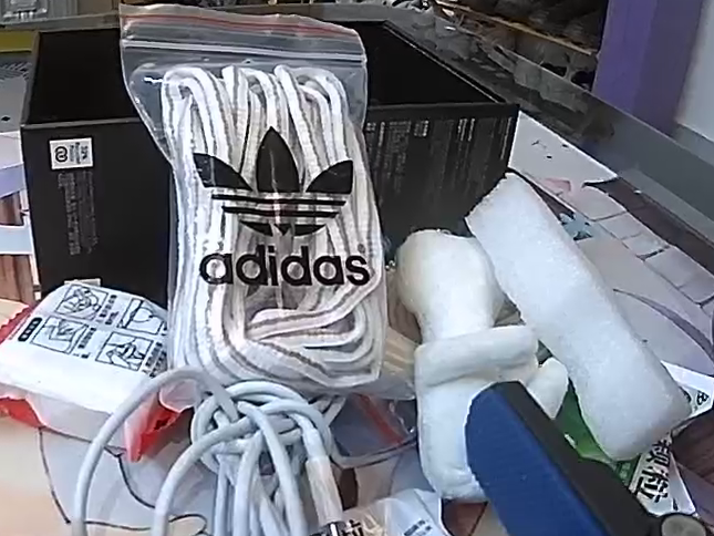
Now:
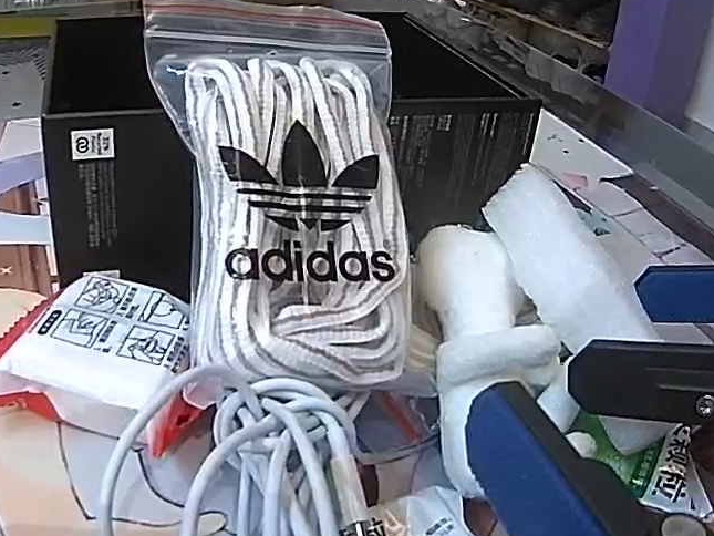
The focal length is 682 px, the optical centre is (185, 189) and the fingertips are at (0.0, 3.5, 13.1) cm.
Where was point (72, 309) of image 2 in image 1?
[52, 316]
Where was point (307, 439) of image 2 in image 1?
[279, 440]
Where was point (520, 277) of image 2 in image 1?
[502, 280]
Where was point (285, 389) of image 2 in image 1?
[260, 392]
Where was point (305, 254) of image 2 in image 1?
[279, 258]
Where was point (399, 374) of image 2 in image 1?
[375, 377]
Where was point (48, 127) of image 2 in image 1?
[26, 138]
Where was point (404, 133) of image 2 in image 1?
[381, 139]
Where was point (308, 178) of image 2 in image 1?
[282, 184]
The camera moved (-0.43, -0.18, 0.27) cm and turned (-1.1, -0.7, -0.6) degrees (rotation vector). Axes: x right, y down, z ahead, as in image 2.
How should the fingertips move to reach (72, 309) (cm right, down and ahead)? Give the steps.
In image 1: (52, 316)
Lens distortion: too large to triangulate
Estimated depth ≈ 19.9 cm
Right of the camera = (x - centre x) · depth / focal length = (72 - 185) · 19.9 / 682 = -3.3 cm
Down from the camera = (y - centre y) · depth / focal length = (309 - 189) · 19.9 / 682 = 3.5 cm
Offset = (right, down, depth) - fingertips = (-3.3, 3.5, 19.9) - (0.0, 3.5, 13.1) = (-3.3, 0.0, 6.8) cm
Between the fingers? no
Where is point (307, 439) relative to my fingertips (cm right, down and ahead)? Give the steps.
In image 1: (279, 440)
Lens distortion: significant, but it mostly cancels in the depth
With the camera's turn undone = (279, 440) rotated by (1.1, 0.7, 0.6) degrees = (284, 427)
Shift in x = 284 - 307 = -23 px
Pixels from centre = 284 - 185 = 99 px
Depth = (focal length · move right - pixels from centre · move ahead) / shift = (682 · (-0.43) - 99 · 0.27) / (-23) = (-293.26 - 26.73) / (-23) = -319.99 / (-23) = 13.9 cm
Right of the camera ≈ 2.6 cm
Down from the camera ≈ 5.4 cm
Offset = (right, down, depth) - fingertips = (2.6, 5.4, 13.9) - (0.0, 3.5, 13.1) = (2.6, 1.9, 0.8) cm
Between the fingers? no
